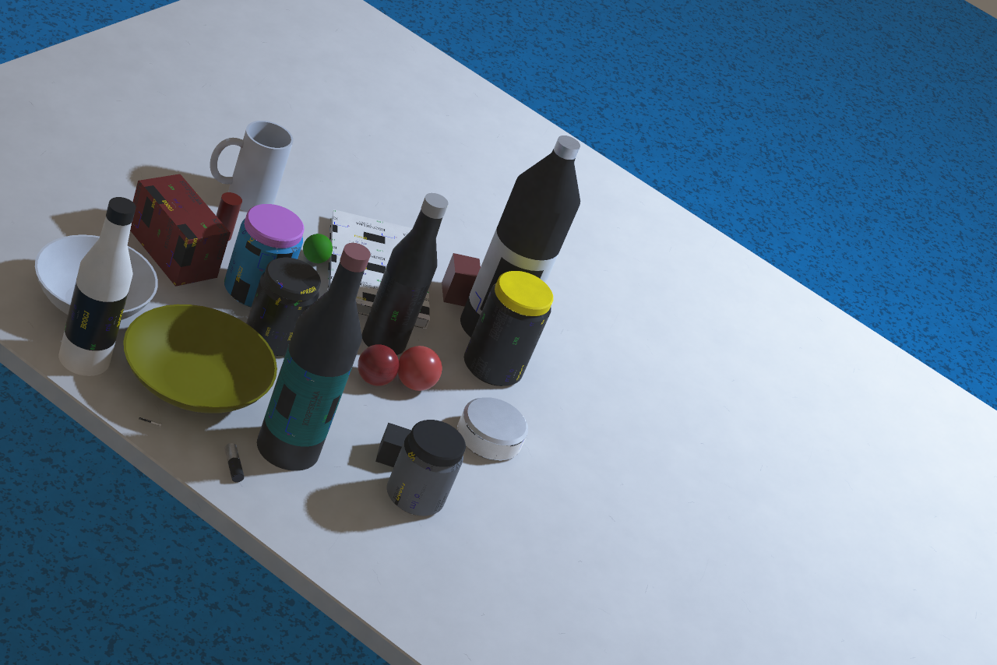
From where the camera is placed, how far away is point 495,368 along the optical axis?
2318 mm

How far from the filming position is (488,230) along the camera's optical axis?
261.6 cm

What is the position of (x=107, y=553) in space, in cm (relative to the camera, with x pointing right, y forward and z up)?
(-67.1, 307.9, -37.9)

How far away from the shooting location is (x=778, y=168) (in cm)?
491.4

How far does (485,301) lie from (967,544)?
0.726m

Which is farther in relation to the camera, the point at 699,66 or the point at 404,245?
the point at 699,66

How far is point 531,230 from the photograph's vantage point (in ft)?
7.500

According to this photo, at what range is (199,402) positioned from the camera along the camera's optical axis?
2.127 metres

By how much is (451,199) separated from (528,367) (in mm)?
366

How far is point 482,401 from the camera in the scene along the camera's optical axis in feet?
7.391

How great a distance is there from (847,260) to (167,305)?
2796 mm

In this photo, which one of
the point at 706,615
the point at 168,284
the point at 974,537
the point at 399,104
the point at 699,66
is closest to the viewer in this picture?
the point at 706,615

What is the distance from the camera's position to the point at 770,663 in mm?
2111

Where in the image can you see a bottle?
(530, 225)

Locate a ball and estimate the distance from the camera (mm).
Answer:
[378, 365], 2229 mm

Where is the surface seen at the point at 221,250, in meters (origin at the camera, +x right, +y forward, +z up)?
(-0.354, 2.293, 0.105)

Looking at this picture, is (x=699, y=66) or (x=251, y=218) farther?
(x=699, y=66)

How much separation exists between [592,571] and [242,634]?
108.2 centimetres

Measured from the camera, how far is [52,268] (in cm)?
220.0
